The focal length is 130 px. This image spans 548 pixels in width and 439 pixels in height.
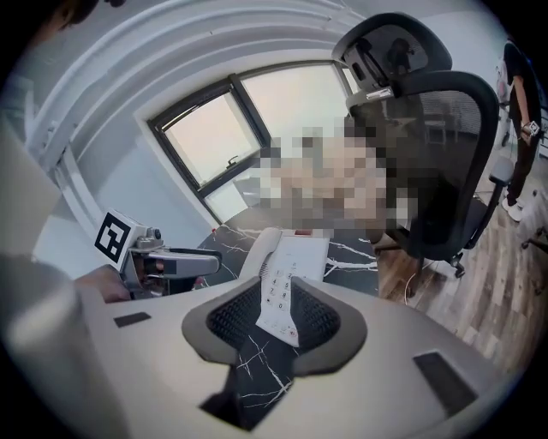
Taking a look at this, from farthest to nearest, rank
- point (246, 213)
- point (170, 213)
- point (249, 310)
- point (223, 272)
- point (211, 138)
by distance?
point (211, 138)
point (170, 213)
point (246, 213)
point (223, 272)
point (249, 310)

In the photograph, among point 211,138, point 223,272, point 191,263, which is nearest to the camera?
point 191,263

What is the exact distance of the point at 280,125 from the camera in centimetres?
128.6

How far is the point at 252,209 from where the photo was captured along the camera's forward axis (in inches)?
27.67

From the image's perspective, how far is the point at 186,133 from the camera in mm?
1001

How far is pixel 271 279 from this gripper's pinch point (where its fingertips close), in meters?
0.155

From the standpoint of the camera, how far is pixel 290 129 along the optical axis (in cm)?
134.3

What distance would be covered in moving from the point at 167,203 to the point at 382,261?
171.2 cm

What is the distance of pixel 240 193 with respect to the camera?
39.94 inches

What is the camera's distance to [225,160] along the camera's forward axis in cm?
126.0

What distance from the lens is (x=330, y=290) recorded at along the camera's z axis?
0.080 m

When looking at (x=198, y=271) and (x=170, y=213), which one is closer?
(x=198, y=271)

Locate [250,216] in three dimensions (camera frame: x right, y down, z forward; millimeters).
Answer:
(-119, 3, 647)

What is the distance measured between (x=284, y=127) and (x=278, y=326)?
1.656 meters

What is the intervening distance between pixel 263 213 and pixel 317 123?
5.273 ft

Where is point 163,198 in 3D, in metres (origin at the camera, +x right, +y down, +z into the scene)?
(-0.869, -0.138, 0.837)

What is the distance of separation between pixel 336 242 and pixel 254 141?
4.485ft

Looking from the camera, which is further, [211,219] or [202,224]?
[211,219]

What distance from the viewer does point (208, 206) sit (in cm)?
125.3

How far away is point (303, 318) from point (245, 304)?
0.049m

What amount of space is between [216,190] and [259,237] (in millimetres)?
1157

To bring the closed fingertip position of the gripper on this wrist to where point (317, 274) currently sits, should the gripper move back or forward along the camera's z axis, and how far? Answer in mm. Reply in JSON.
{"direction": "forward", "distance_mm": 95}

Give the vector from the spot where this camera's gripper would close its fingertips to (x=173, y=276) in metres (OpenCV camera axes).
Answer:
(-0.116, 0.021, 0.020)

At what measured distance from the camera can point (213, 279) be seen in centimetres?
39.5

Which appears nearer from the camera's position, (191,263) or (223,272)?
(191,263)

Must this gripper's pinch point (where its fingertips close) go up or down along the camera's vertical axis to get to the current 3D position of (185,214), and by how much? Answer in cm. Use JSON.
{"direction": "up", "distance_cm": 6.2}

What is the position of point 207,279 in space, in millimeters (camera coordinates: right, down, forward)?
(-239, 227, 409)
